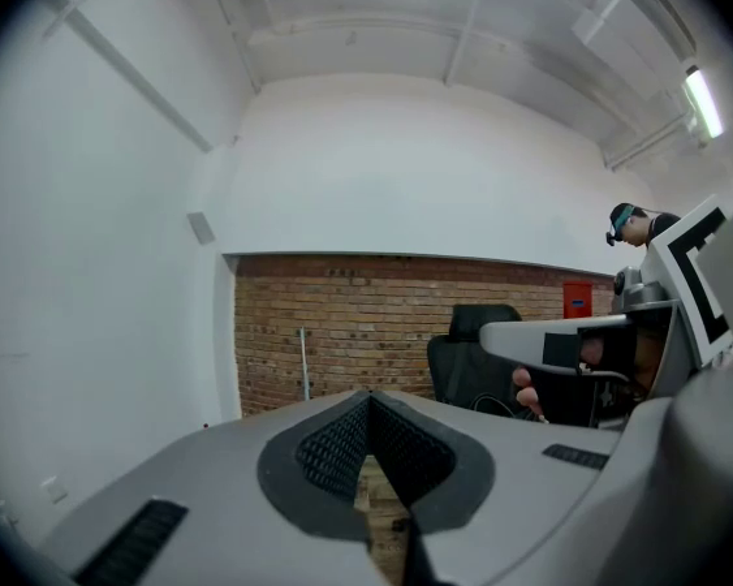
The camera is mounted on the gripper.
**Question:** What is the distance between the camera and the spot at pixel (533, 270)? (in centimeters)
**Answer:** 124.3 centimeters.

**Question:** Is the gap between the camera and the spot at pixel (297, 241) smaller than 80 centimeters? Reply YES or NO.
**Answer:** NO.

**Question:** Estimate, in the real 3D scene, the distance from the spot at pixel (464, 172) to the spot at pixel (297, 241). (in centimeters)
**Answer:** Roughly 118.1 centimeters in a straight line.

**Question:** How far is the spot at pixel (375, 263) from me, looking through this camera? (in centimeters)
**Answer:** Looks like 125.8 centimeters.

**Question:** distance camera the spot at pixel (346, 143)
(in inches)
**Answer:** Estimated at 44.8 inches.

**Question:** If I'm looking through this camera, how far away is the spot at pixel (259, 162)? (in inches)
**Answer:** Looks like 44.8 inches.

